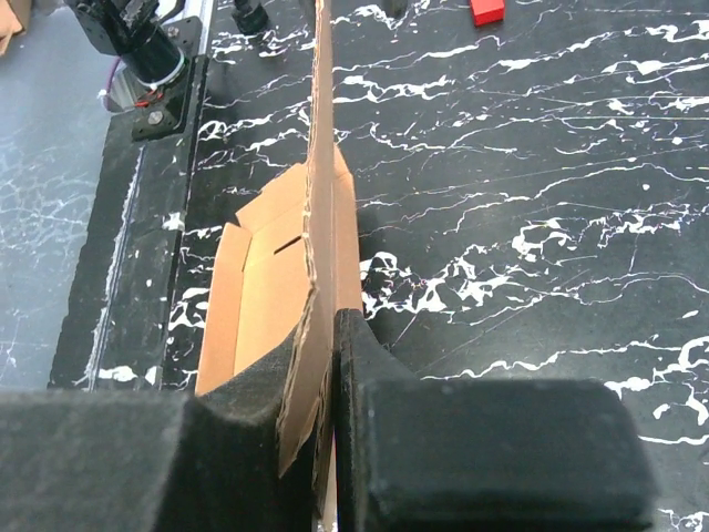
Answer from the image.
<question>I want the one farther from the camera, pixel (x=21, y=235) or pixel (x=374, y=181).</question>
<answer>pixel (x=21, y=235)</answer>
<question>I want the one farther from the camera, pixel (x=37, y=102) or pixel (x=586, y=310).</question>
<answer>pixel (x=37, y=102)</answer>
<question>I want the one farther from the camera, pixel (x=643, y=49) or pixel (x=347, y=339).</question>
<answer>pixel (x=643, y=49)</answer>
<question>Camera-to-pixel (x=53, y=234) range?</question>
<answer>49.5cm</answer>
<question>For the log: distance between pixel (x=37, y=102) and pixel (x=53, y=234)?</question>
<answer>26.0cm</answer>
